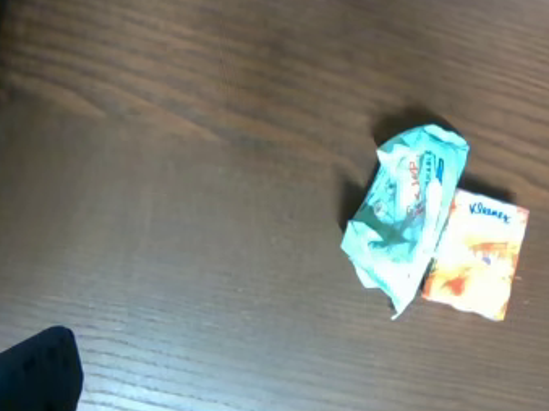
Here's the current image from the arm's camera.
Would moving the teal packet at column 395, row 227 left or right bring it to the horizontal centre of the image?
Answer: left
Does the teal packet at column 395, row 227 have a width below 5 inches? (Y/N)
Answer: Y
